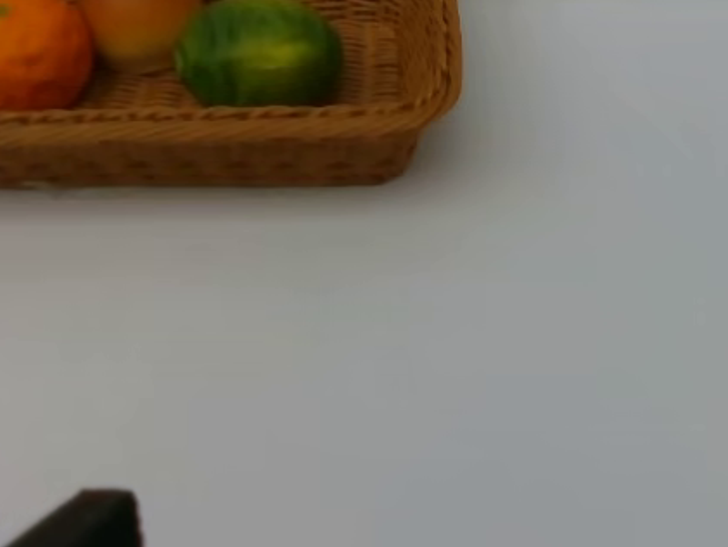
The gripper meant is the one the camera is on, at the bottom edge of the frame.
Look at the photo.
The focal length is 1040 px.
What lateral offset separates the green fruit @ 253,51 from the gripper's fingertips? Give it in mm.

118 mm to the left

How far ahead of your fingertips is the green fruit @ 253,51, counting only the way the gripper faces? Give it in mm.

424 mm

